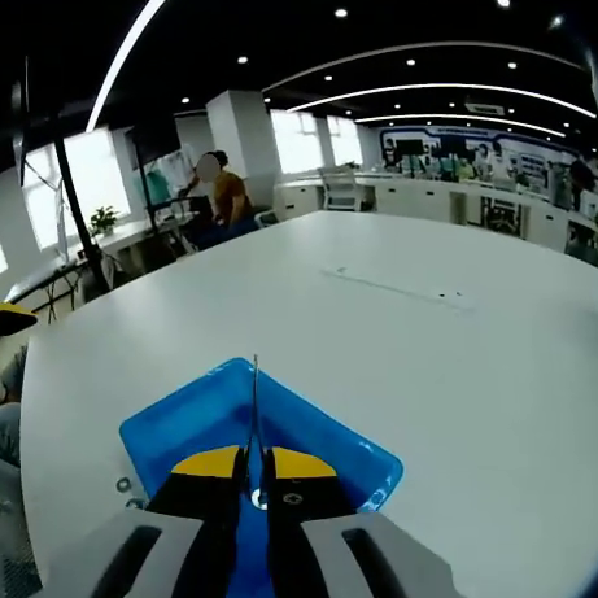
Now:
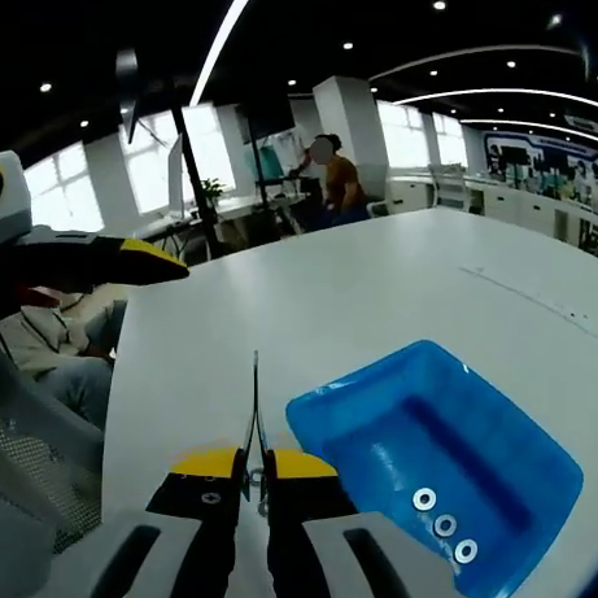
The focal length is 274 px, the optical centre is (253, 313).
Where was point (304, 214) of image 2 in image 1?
[194, 233]
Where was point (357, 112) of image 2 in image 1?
[248, 124]
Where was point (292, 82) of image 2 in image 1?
[186, 100]
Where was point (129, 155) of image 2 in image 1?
[27, 188]
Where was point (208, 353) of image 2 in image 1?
[88, 389]
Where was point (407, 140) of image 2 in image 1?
[301, 145]
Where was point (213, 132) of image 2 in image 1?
[108, 157]
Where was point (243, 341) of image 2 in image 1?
[114, 375]
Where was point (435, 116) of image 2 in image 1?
[329, 119]
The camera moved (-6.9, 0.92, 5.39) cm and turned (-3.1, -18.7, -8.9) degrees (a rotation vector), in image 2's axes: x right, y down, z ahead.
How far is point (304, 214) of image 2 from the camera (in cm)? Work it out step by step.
Same point in image 1: (194, 233)
Lens distortion: small
With the camera's turn undone = (194, 233) rotated by (3.1, 18.7, 8.9) degrees = (298, 216)
Shift in x = 298 - 304 = -6 px, too small to triangulate
Depth ≈ 214.1 cm
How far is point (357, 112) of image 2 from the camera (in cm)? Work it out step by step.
Same point in image 1: (248, 124)
Lens distortion: too large to triangulate
Depth ≈ 270.9 cm
